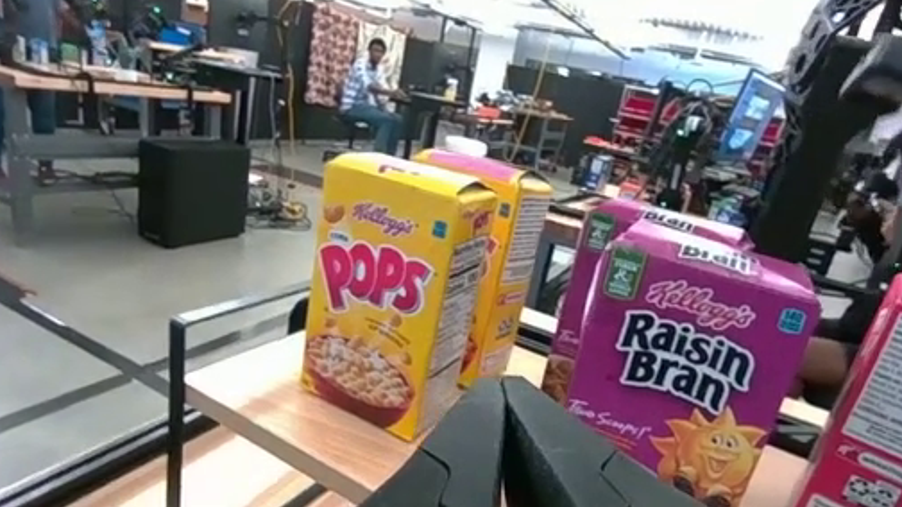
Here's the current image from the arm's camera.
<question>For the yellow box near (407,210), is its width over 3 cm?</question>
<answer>yes</answer>
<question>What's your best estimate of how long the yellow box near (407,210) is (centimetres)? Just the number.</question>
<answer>13.0</answer>
